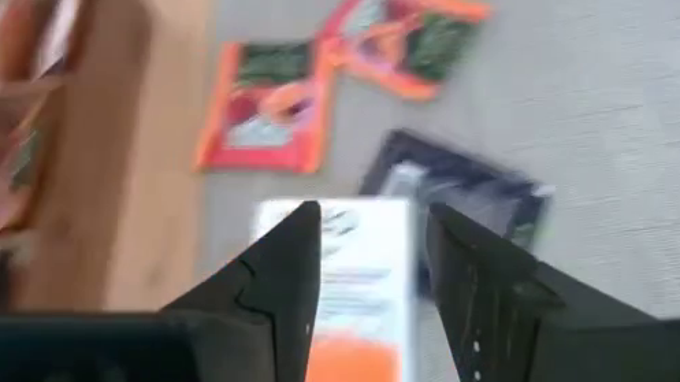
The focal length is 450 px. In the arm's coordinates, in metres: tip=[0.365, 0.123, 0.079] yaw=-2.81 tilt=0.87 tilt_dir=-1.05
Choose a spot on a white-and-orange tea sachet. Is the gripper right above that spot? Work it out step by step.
White-and-orange tea sachet: pixel (357, 286)
Where the gripper would land: (398, 281)
Error right in the image ~ -0.014 m
Error up in the image ~ -0.001 m
Image right, in the arm's axes = (cos(yaw), sin(yaw)) = (cos(-2.81), sin(-2.81)) = (-0.946, -0.326)
Image up, in the arm's axes = (-sin(yaw), cos(yaw)) = (0.326, -0.946)
Move = error right * image right + error up * image up = -0.014 * (-0.946, -0.326) + (-0.001) * (0.326, -0.946) = (0.013, 0.006) m
New position = tip + move = (0.365, 0.123) + (0.013, 0.006) = (0.378, 0.129) m
Distance to move = sqrt(0.013**2 + 0.006**2) = 0.014 m
Lined up (within 0.02 m)? 0.014 < 0.02, so yes
